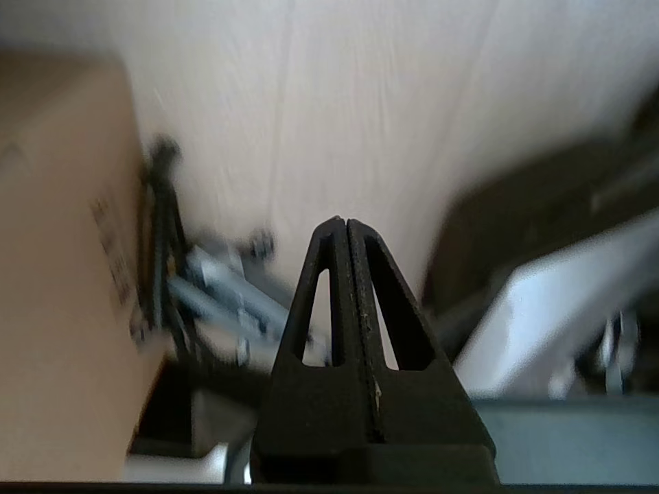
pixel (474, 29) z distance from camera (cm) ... 46.6
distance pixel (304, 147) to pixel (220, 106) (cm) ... 11.4
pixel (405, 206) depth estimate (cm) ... 62.2
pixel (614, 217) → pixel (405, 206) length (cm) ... 31.8
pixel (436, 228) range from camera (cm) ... 63.9
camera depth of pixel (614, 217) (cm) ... 32.1
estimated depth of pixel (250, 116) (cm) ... 54.4
